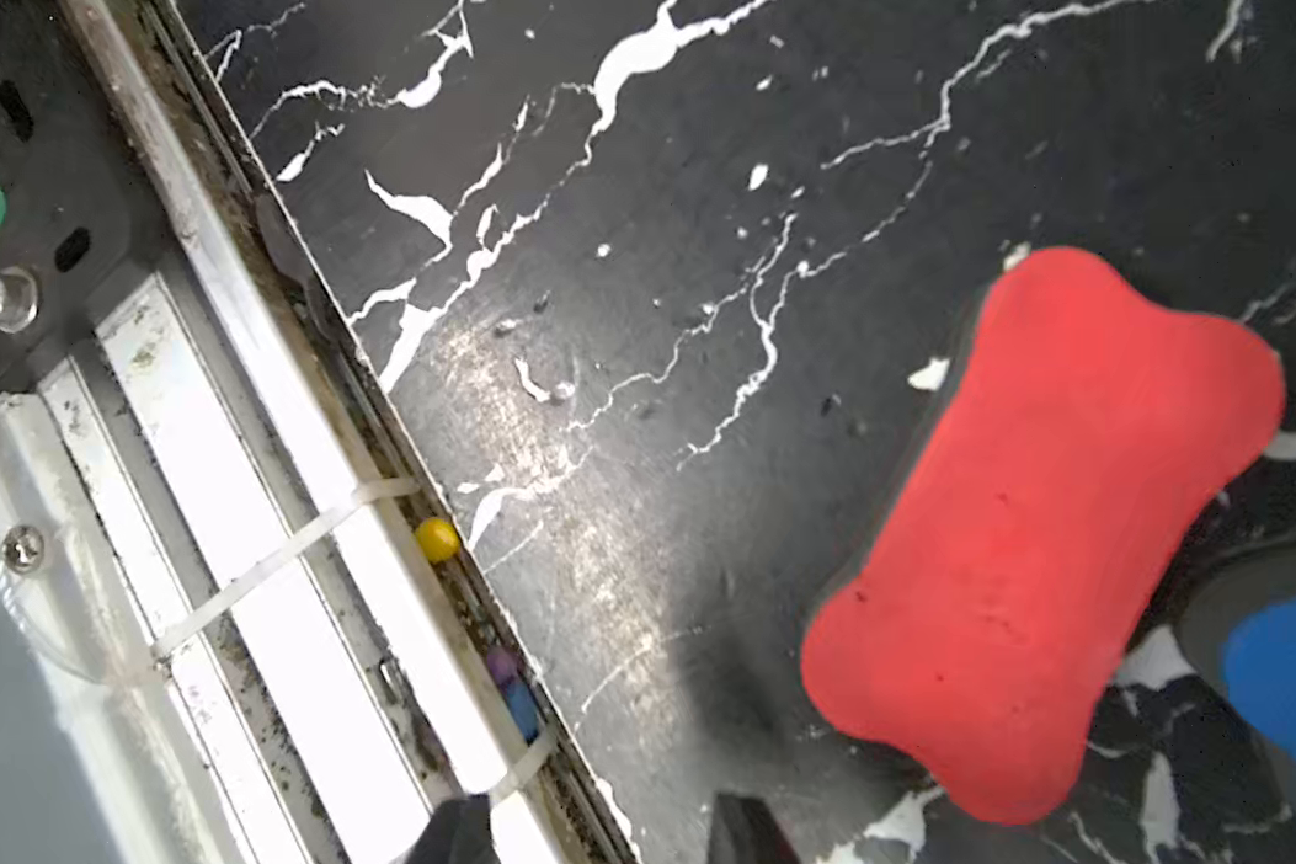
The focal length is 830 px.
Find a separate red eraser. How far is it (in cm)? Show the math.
Pixel: (1109, 400)
Endpoints: (907, 752), (1161, 307)
Size in the image = sqrt((1161 - 907)^2 + (752 - 307)^2) = 512 px
True size: about 6.5 cm
Distance from the camera = focal length * true size / size in the image = 830 * 6.5 / 512 = 10.5 cm
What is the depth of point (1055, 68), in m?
0.131
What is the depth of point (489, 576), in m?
0.156
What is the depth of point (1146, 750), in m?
0.124
